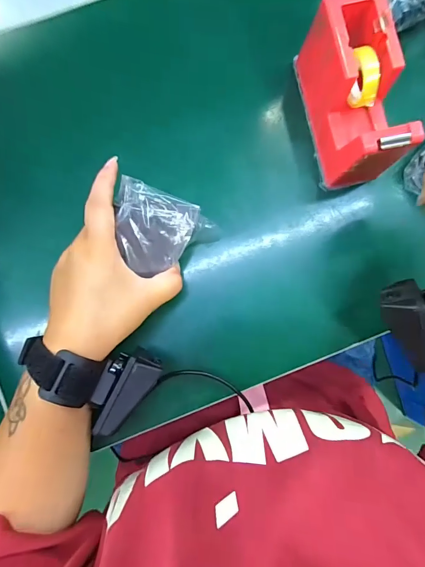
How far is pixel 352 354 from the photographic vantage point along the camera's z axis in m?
0.485

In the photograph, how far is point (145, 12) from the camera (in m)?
0.371

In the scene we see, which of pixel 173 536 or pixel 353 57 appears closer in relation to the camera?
pixel 173 536

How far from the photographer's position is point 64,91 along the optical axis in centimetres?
39.5

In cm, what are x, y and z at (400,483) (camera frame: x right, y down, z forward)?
(10.8, 11.5, 20.1)

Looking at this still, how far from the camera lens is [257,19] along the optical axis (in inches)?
13.80

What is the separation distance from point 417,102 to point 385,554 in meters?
0.411

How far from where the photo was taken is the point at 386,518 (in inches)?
7.37

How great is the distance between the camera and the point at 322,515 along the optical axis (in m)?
0.199

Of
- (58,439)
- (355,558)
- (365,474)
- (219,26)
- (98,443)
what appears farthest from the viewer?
(219,26)

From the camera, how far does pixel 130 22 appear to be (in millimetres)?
375

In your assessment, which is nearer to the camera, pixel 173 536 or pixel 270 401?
pixel 173 536

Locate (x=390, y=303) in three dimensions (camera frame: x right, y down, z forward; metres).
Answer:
(0.125, 0.014, 0.242)

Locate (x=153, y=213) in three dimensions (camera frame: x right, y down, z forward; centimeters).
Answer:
(-4.4, -5.1, 24.9)

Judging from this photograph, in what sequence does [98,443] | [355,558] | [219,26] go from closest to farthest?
[355,558] → [98,443] → [219,26]

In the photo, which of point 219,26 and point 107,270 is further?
point 219,26

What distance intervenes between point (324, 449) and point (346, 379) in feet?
0.812

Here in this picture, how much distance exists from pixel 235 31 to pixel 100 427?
1.327 ft

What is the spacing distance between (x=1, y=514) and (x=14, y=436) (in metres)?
0.050

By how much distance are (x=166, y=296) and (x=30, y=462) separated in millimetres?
150

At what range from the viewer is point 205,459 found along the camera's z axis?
23.1cm

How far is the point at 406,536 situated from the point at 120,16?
505 mm

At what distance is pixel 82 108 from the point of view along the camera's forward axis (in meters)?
0.414
